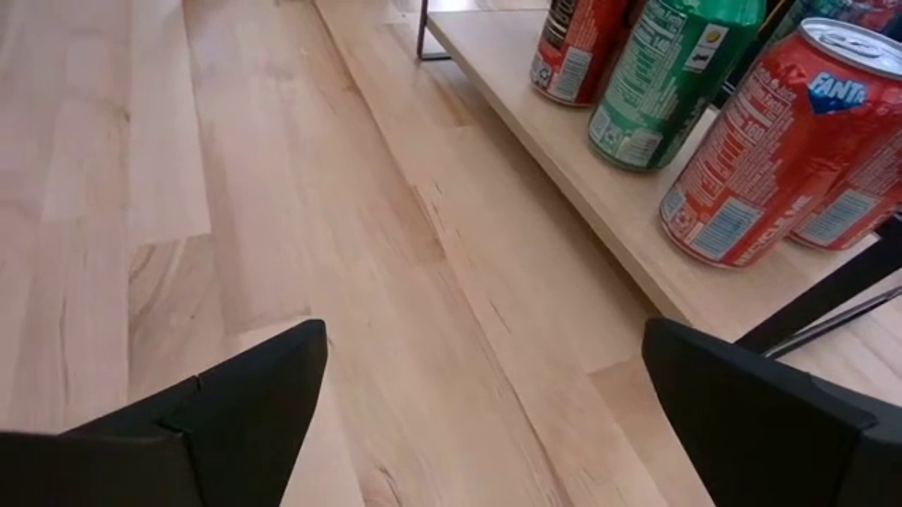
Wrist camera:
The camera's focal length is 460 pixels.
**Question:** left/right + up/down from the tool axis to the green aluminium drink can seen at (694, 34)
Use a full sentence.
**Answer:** To aim the arm at the green aluminium drink can, jog it 12.2 cm to the right and 8.3 cm up.

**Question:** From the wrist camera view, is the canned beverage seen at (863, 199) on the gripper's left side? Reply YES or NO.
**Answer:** NO

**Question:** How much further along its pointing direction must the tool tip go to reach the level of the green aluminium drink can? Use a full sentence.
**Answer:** In the gripper's forward direction, the gap from the tips to the green aluminium drink can measures 17.7 cm.

